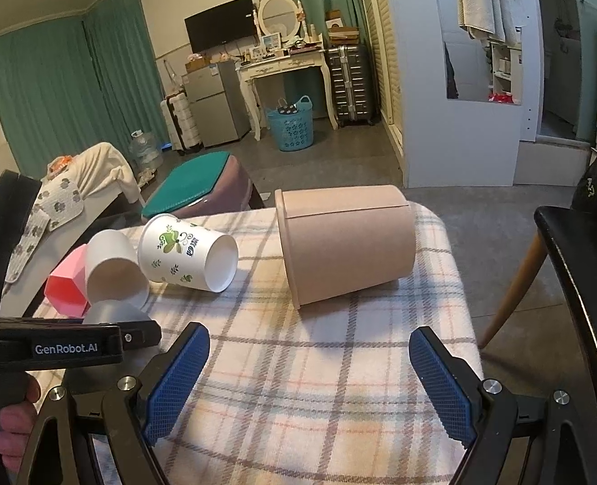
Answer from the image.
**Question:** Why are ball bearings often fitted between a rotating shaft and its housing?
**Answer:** They reduce friction by letting the shaft roll on balls instead of sliding against the housing.

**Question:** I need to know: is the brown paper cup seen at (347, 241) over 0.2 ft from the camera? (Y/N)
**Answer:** Y

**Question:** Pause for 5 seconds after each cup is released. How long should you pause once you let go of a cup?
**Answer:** You should pause for 5 seconds.

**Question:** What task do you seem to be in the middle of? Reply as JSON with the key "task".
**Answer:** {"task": "picking up or sorting cups lying on a table"}

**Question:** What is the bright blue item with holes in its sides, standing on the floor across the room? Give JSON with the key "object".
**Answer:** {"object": "plastic basket"}

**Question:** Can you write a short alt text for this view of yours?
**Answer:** A gripper with two blue-padded jaws reaches over a table where several cups lie on their sides.

